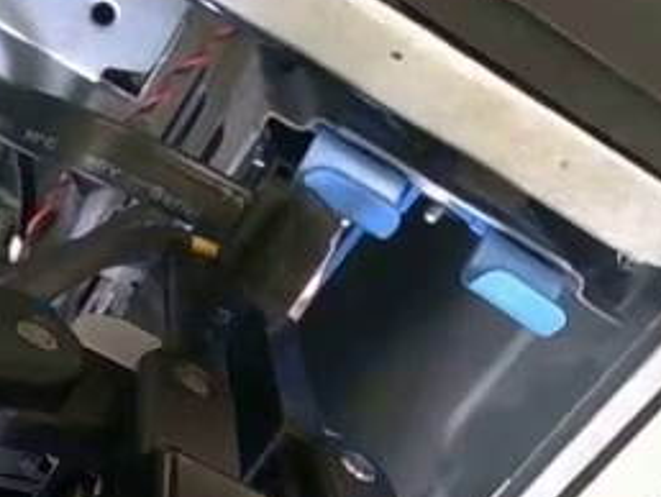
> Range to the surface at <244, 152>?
15.5 centimeters
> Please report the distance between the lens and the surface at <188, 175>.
12.2 centimeters
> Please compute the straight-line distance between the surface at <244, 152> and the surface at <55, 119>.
4.0 centimeters
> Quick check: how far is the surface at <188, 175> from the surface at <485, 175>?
5.1 centimeters
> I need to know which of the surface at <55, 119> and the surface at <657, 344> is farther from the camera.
the surface at <657, 344>
